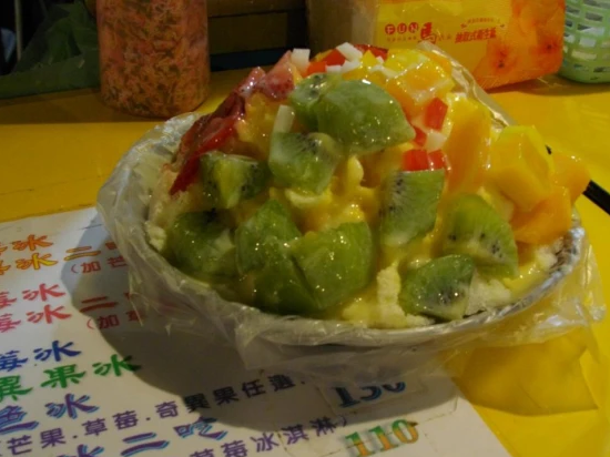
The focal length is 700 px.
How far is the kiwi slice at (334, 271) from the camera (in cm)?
24.0
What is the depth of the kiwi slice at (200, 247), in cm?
25.9
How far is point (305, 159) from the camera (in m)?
0.251
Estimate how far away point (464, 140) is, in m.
0.267
